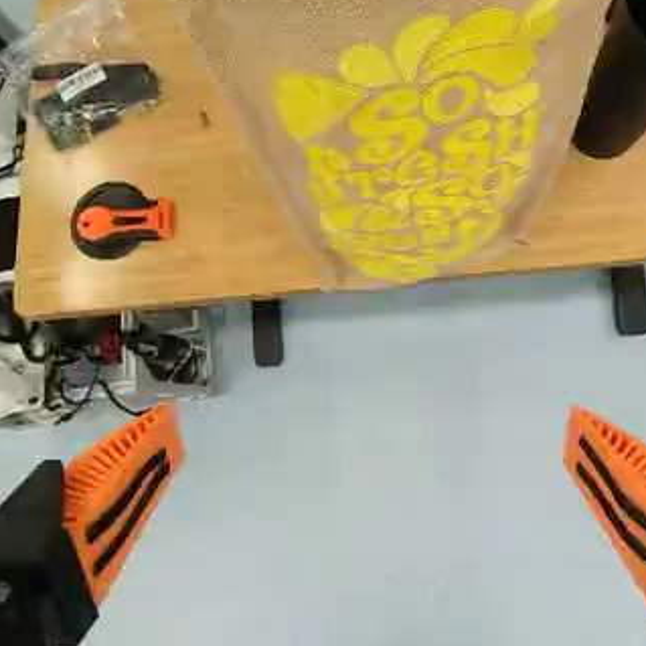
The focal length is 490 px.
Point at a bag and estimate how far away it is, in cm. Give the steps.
Position in the image: (404, 75)
Edge pixels: (182, 22), (588, 70)
Span in pixels = sqrt((588 - 182)^2 + (70 - 22)^2) = 409 px
Actual span ≈ 22.1 cm
Depth = focal length * actual span / span in pixels = 490 * 22.1 / 409 = 26.5 cm
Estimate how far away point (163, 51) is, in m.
0.58
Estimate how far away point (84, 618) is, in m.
0.12
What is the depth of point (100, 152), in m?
0.56
